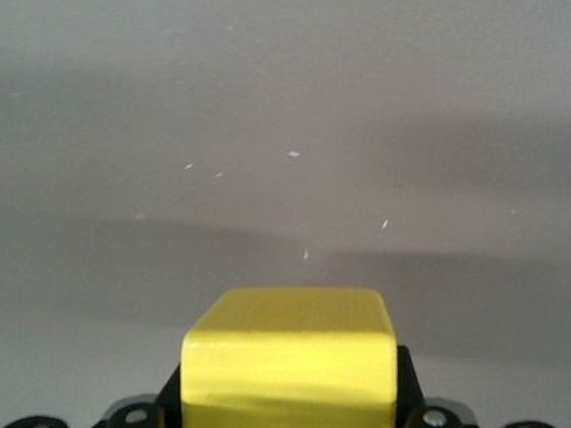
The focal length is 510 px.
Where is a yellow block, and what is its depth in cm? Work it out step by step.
Location: (290, 369)
Edges: (181, 394), (395, 394)
Apparent size = 395 - 181 = 214 px
Physical size ≈ 4.9 cm
Distance = focal length * physical size / apparent size = 510 * 4.9 / 214 = 11.7 cm
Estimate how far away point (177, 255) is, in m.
0.235
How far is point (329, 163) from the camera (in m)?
0.214
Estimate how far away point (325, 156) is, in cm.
21.4
